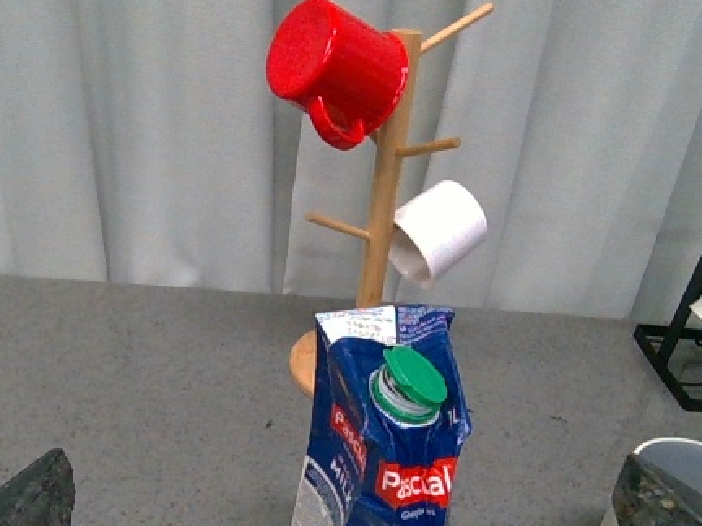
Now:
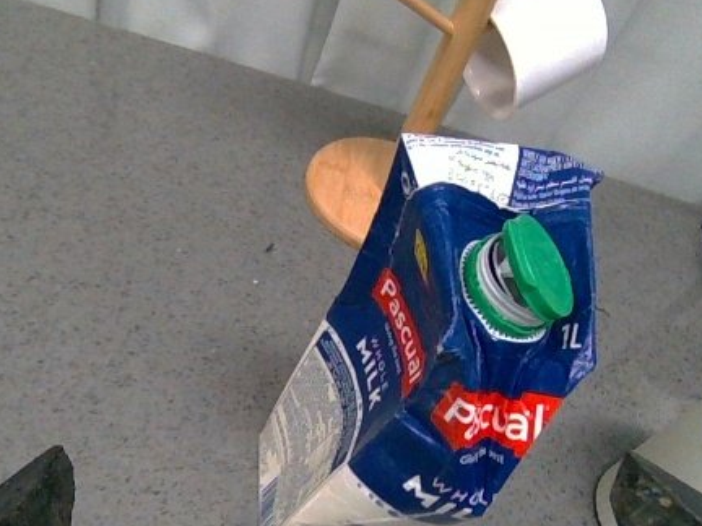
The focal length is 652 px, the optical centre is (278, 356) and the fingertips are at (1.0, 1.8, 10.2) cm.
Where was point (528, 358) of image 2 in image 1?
[430, 436]
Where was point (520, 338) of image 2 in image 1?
[419, 423]
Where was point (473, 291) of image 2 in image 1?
[379, 399]
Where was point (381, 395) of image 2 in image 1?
[351, 495]
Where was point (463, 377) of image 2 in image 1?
[383, 454]
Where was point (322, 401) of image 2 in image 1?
[318, 519]
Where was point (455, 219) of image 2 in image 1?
[358, 358]
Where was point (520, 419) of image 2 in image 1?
[436, 479]
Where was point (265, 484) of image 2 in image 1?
out of view
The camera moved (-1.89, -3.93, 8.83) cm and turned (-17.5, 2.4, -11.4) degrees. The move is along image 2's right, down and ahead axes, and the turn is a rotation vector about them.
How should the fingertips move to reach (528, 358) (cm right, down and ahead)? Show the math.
Match in image 1: (430, 436)
Lens distortion: small
Corrected for the turn = (430, 436) rotated by (17.5, -2.4, 11.4) degrees = (403, 262)
Shift in x = 403 - 528 = -125 px
Pixels from centre = 403 - 278 = 125 px
Depth = (focal length · move right - pixels from centre · move ahead) / shift = (652 · (-1.89) - 125 · 8.83) / (-125) = (-1232.28 - 1103.75) / (-125) = -2336.03 / (-125) = 18.7 cm
Right of the camera = (x - centre x) · depth / focal length = (528 - 278) · 18.7 / 652 = 7.2 cm
Down from the camera = (y - centre y) · depth / focal length = (358 - 356) · 18.7 / 652 = 0.1 cm
From the fingertips = (right, down, depth) - fingertips = (7.2, 0.1, 18.7) - (1.0, 1.8, 10.2) = (6.2, -1.7, 8.5) cm
If I closed now, would that point be between the fingertips? no
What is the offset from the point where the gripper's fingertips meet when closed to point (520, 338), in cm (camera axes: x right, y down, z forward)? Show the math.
Match in image 1: (419, 423)
Lens distortion: small
Corrected for the turn = (419, 423) rotated by (17.5, -2.4, 11.4) degrees = (396, 248)
Shift in x = 396 - 520 = -124 px
Pixels from centre = 396 - 278 = 118 px
Depth = (focal length · move right - pixels from centre · move ahead) / shift = (652 · (-1.89) - 118 · 8.83) / (-124) = (-1232.28 - 1041.94) / (-124) = -2274.22 / (-124) = 18.3 cm
Right of the camera = (x - centre x) · depth / focal length = (520 - 278) · 18.3 / 652 = 6.8 cm
Down from the camera = (y - centre y) · depth / focal length = (338 - 356) · 18.3 / 652 = -0.5 cm
From the fingertips = (right, down, depth) - fingertips = (6.8, -0.5, 18.3) - (1.0, 1.8, 10.2) = (5.8, -2.3, 8.1) cm
If I closed now, would that point be between the fingertips? no
